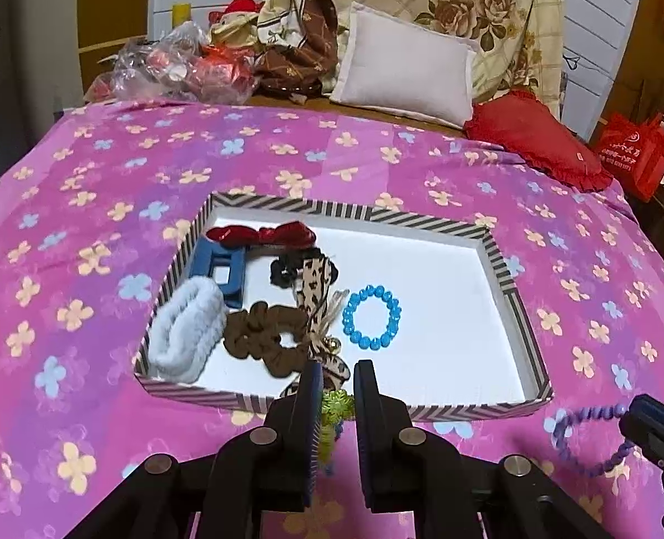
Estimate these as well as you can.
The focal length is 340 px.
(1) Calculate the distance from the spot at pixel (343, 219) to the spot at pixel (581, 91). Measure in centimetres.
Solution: around 128.8 cm
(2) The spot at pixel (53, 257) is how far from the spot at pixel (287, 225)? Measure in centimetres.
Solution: around 29.1 cm
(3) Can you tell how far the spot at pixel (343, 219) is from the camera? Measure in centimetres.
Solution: around 37.9 cm
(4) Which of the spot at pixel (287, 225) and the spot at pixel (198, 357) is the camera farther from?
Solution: the spot at pixel (287, 225)
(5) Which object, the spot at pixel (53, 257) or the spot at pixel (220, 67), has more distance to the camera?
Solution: the spot at pixel (220, 67)
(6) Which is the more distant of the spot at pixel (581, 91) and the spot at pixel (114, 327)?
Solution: the spot at pixel (581, 91)
